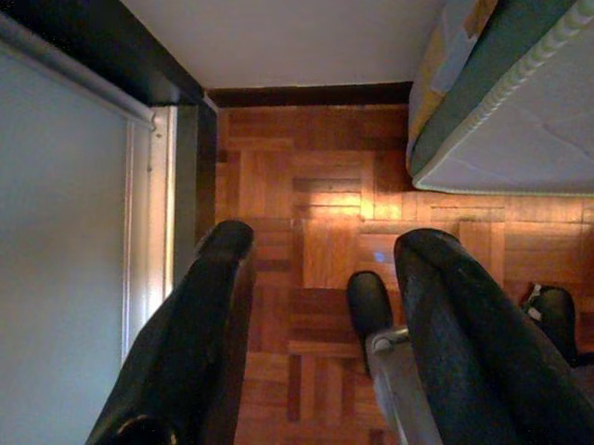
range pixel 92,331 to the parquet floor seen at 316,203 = 0.405 m
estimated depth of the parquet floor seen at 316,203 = 0.685 m
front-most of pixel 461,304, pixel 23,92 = pixel 461,304
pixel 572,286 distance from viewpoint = 0.630 m
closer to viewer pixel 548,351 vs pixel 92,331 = pixel 548,351
